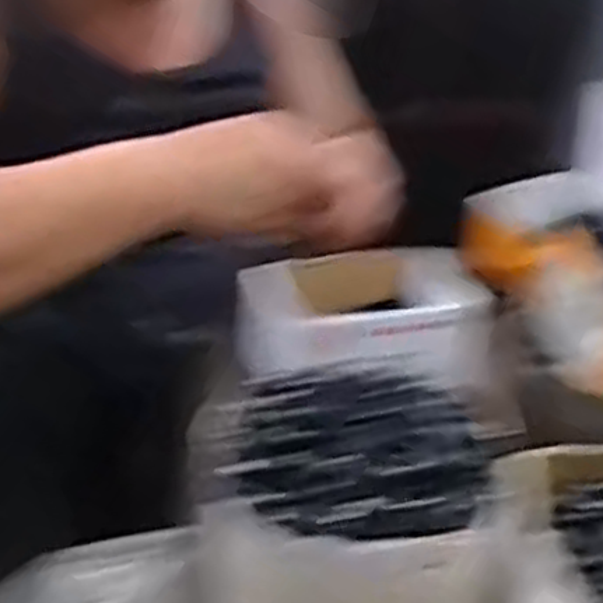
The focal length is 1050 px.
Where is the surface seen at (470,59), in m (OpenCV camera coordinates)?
(0.272, -0.387, 1.685)

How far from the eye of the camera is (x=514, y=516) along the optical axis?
19.57 inches

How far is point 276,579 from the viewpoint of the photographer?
481 millimetres

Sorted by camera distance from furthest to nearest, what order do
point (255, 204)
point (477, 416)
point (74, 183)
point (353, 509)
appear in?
point (255, 204)
point (74, 183)
point (477, 416)
point (353, 509)

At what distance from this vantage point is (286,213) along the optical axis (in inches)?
35.31

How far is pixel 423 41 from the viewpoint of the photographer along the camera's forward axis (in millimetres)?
1698

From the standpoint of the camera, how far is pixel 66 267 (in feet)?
2.545

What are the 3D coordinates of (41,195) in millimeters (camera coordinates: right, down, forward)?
(-177, -72, 740)

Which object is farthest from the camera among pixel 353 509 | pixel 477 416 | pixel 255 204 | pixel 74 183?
pixel 255 204

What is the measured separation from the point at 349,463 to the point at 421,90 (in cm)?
130.0

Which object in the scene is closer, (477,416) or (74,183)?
(477,416)

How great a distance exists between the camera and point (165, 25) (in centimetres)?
97.8

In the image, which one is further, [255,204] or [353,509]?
[255,204]

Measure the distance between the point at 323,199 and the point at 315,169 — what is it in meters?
0.034

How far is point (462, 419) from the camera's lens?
22.09 inches

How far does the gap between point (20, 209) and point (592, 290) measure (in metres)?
0.387

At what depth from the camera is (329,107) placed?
1.171 meters

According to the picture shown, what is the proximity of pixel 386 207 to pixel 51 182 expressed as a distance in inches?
12.85

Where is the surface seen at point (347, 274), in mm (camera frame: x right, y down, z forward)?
(31, -17, 698)

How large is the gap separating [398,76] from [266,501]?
1323 millimetres

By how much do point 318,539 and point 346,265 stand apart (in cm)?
26.5

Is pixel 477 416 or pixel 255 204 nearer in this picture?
pixel 477 416

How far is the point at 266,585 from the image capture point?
0.484 metres
